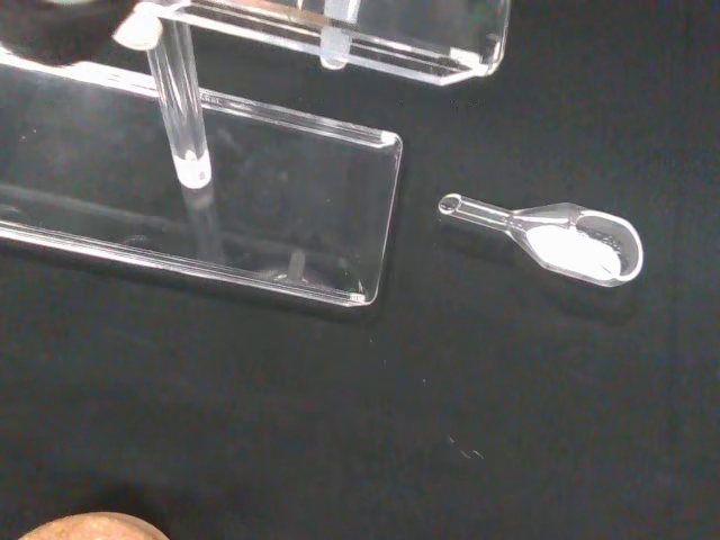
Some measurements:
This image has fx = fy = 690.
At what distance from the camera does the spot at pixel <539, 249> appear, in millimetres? 353 millimetres or so.
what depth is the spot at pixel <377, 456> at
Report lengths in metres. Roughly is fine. Looks like 0.32 metres.
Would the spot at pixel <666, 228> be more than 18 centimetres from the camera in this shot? yes
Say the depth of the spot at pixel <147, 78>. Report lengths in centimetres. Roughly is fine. The camera is 36 centimetres from the spot at pixel <147, 78>.
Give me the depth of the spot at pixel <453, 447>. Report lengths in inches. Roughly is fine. Looks like 13 inches.
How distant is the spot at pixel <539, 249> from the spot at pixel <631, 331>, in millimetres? About 63 millimetres.
